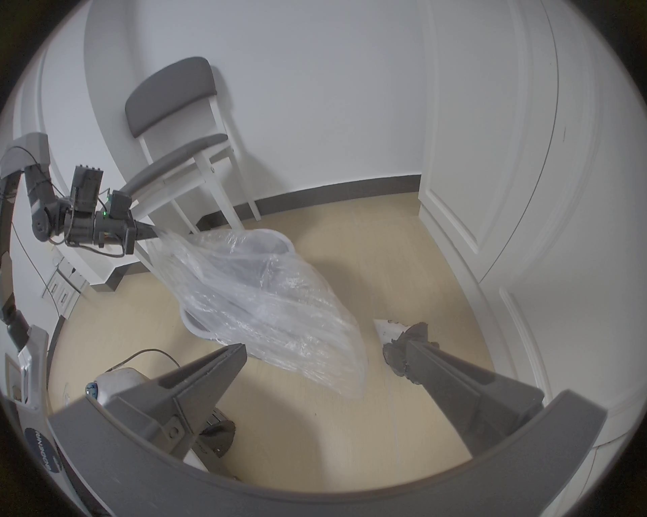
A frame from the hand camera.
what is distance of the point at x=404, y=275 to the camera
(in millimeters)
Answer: 488
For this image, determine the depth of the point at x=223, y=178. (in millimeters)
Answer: 701
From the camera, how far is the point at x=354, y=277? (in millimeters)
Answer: 518
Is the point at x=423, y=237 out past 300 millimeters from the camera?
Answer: yes
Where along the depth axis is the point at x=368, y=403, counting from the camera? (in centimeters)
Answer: 29.2
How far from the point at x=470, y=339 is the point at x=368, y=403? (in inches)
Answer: 11.5
